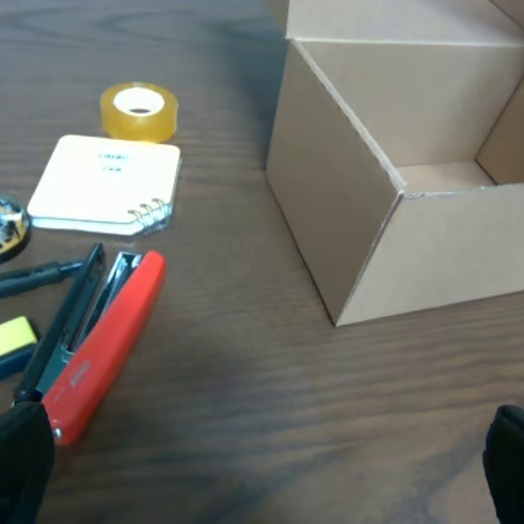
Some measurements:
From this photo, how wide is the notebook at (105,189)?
About 3.2 inches

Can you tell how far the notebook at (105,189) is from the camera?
About 11.3 inches

